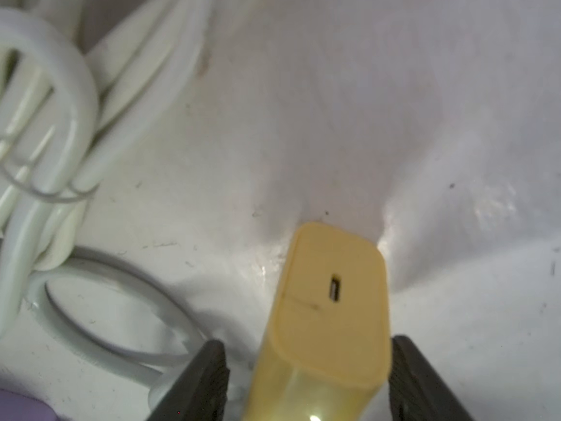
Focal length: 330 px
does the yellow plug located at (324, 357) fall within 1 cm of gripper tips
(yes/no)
no
